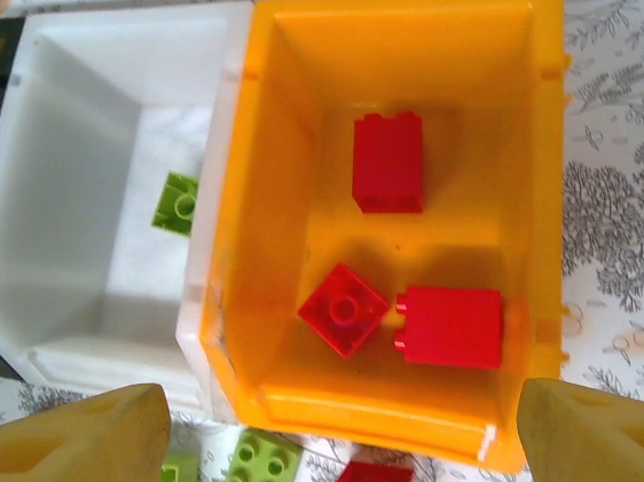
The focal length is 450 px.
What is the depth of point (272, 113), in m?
0.187
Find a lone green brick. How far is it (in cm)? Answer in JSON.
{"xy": [177, 204], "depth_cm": 23.8}
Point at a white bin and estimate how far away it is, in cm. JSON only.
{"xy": [83, 94], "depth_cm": 23.8}
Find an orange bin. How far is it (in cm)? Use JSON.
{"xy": [541, 164], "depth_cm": 14.7}
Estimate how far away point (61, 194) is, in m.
0.230
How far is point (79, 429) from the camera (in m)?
0.071
